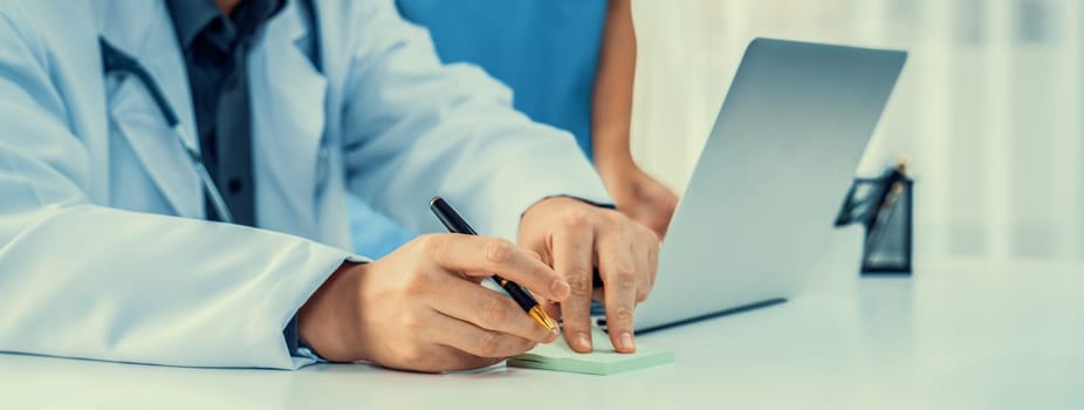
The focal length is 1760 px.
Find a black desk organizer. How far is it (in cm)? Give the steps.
Location: (883, 219)
Opposite edges: (880, 176), (886, 273)
Apparent size = √((886 − 880)² + (273 − 176)²) = 97 px
Actual size ≈ 8.8 cm
Depth = focal length × actual size / apparent size = 1760 × 8.8 / 97 = 159.7 cm
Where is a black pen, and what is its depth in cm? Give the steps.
Location: (500, 281)
Opposite edges: (432, 199), (554, 332)
Apparent size = √((554 − 432)² + (332 − 199)²) = 180 px
Actual size ≈ 10.9 cm
Depth = focal length × actual size / apparent size = 1760 × 10.9 / 180 = 106.6 cm
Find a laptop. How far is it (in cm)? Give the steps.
Location: (769, 179)
Opposite edges: (654, 329), (851, 48)
Apparent size = √((851 − 654)² + (329 − 48)²) = 343 px
Actual size ≈ 24.6 cm
Depth = focal length × actual size / apparent size = 1760 × 24.6 / 343 = 126.2 cm
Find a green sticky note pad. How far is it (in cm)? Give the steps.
Location: (592, 359)
Opposite edges: (508, 360), (673, 356)
Apparent size = √((673 − 508)² + (360 − 356)²) = 165 px
Actual size ≈ 10.0 cm
Depth = focal length × actual size / apparent size = 1760 × 10.0 / 165 = 106.7 cm
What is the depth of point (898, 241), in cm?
164.6
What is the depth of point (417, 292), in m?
1.040
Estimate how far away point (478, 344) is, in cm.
103.3
